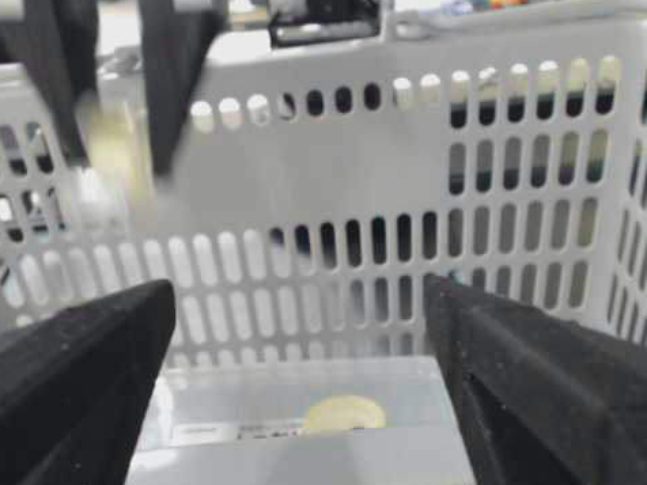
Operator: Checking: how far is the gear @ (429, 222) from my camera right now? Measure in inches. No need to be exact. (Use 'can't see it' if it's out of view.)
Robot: can't see it
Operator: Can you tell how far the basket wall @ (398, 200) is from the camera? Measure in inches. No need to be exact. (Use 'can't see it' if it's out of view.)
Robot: 19 inches
